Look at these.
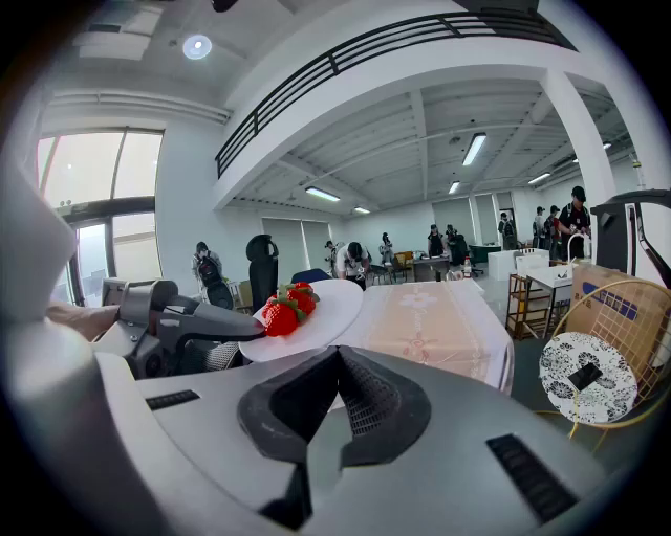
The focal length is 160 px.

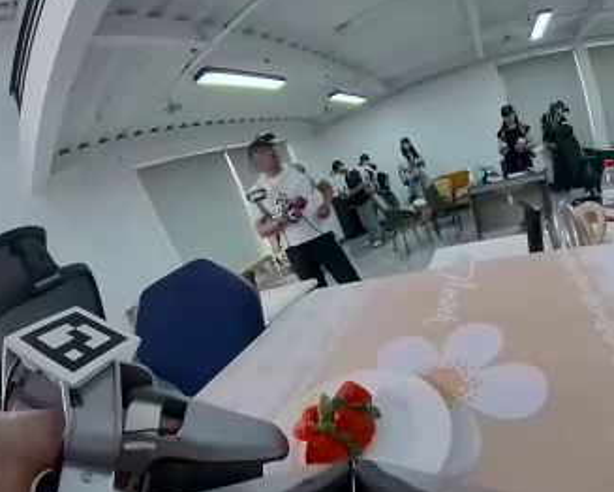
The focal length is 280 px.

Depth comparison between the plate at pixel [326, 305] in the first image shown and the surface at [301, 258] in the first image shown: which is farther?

The surface at [301, 258] in the first image shown.

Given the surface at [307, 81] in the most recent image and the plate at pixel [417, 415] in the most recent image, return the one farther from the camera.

The surface at [307, 81] in the most recent image.

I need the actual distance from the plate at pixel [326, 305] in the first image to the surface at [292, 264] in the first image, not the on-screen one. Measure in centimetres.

470 cm.

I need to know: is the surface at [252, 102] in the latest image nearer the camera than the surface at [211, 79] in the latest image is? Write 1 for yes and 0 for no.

0

